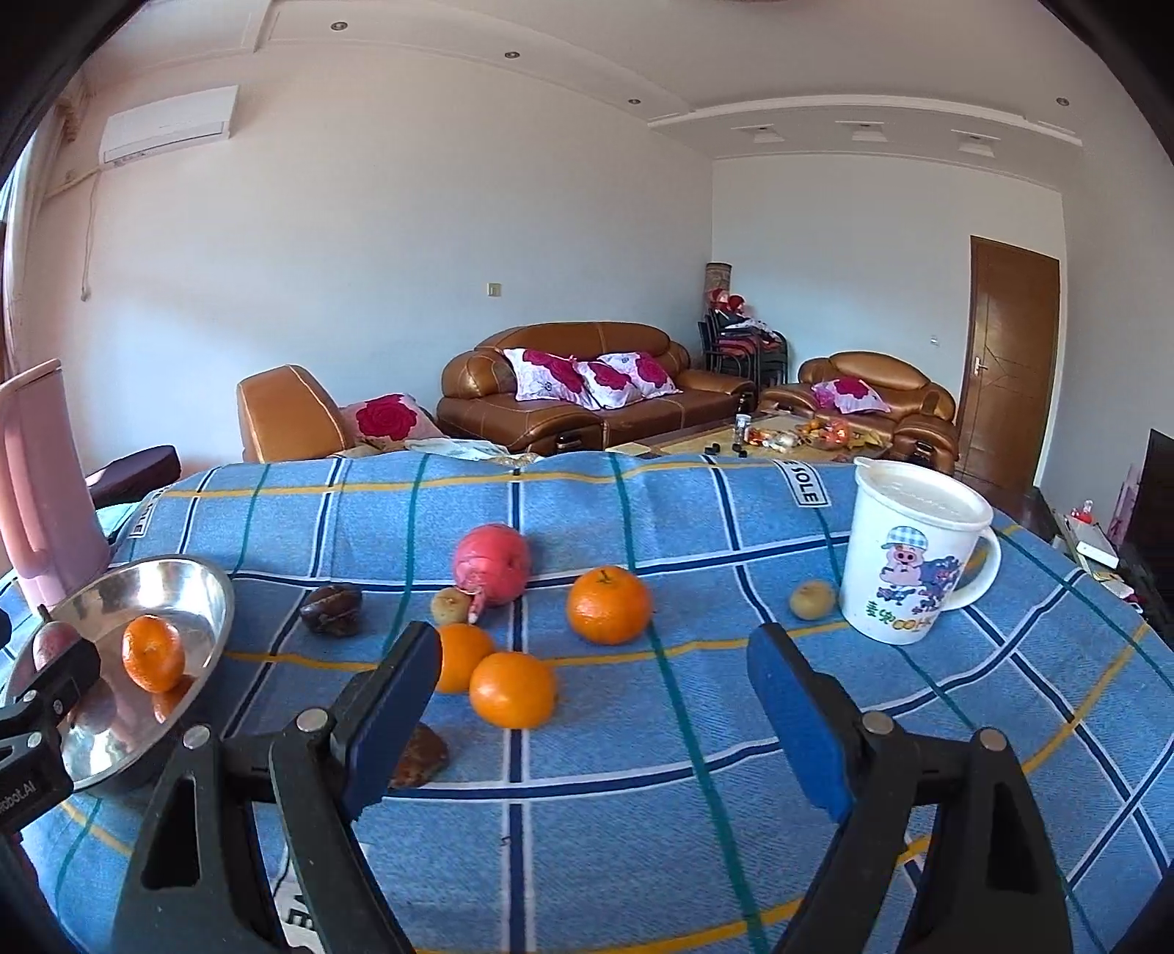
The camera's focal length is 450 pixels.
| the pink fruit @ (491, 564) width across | 0.05 meters |
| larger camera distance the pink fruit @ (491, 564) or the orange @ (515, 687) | the pink fruit |
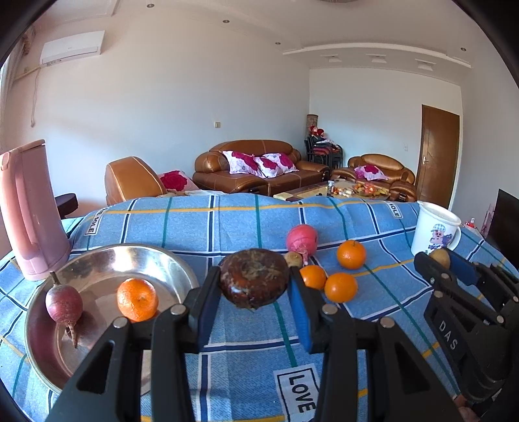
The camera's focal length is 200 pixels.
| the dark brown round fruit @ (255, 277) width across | 0.04 meters |
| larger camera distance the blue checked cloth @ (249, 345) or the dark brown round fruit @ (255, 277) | the blue checked cloth |
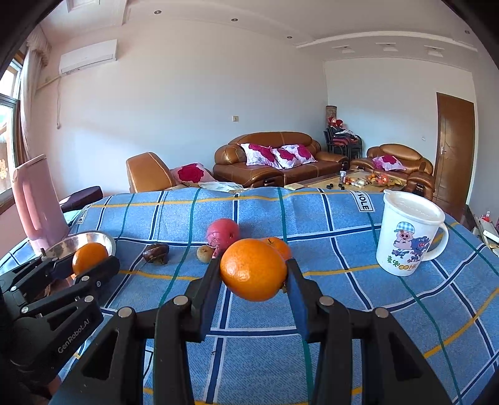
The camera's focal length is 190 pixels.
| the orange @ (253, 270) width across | 0.04 meters |
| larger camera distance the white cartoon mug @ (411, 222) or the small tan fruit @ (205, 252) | the small tan fruit |
